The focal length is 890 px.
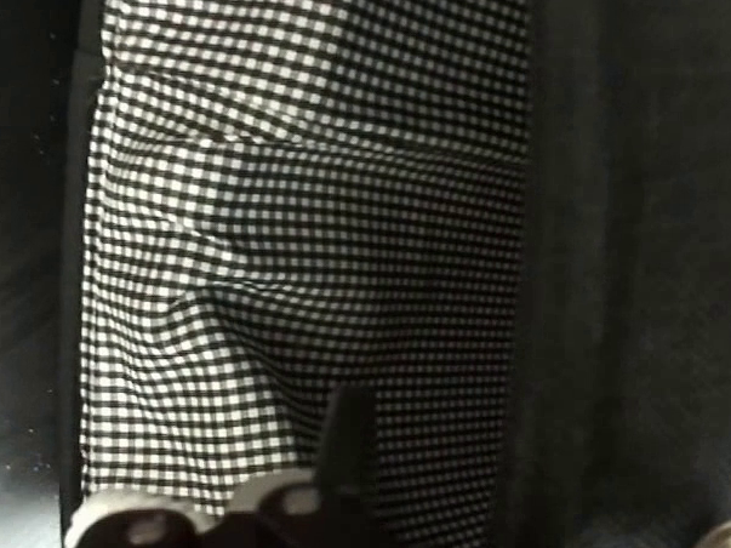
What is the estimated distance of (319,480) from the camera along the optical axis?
12.4 cm

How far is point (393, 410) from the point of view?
0.171m

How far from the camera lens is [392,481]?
169 mm

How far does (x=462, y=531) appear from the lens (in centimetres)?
17.4
